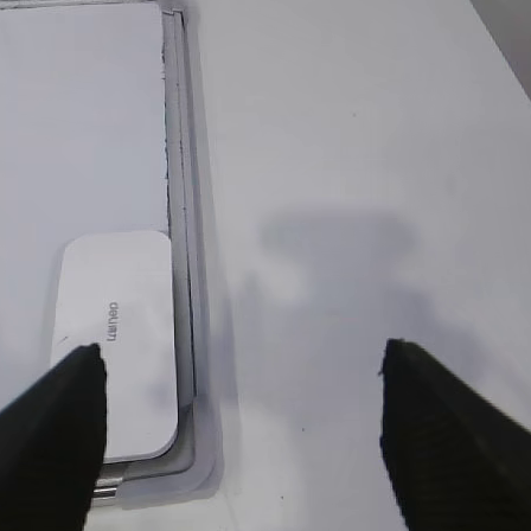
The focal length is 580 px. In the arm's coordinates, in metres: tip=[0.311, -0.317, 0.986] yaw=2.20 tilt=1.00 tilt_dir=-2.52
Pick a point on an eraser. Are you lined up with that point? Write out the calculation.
Eraser: pixel (121, 340)
Where the gripper would land if lowered vertically: (229, 523)
Gap right in the picture ≈ -0.053 m
Gap up in the picture ≈ 0.077 m
Picture right, in the arm's axes = (cos(yaw), sin(yaw)) = (cos(2.20), sin(2.20)) = (-0.589, 0.808)
Picture up, in the arm's axes = (-sin(yaw), cos(yaw)) = (-0.808, -0.589)
Move = gap right × picture right + gap up × picture up = -0.053 × (-0.589, 0.808) + 0.077 × (-0.808, -0.589) = (-0.031, -0.088) m
Target = tip + move = (0.311, -0.317) + (-0.031, -0.088) = (0.280, -0.405) m
Distance to move = √((-0.031)² + (-0.088)²) = 0.093 m
Lined up (within 0.02 m)? 0.093 ≥ 0.02, so no
